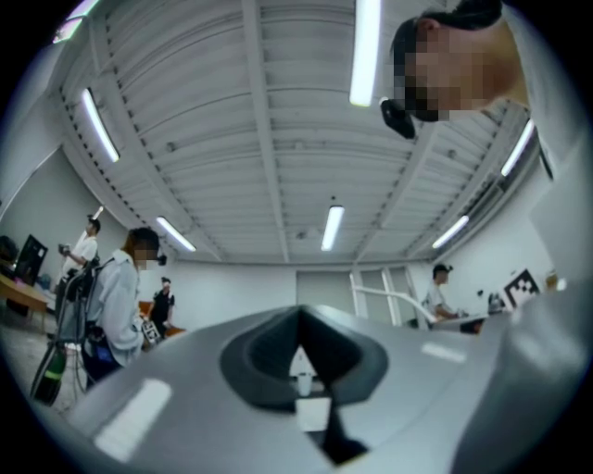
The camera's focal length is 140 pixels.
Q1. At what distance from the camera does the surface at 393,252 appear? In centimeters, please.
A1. The camera is 357.8 centimeters from the surface at 393,252.

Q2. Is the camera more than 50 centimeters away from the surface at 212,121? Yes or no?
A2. Yes

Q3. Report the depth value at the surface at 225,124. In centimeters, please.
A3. About 116.6 centimeters.

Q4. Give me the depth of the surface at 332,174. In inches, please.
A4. Around 68.3 inches.

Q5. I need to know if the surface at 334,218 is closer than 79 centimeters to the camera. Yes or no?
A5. No

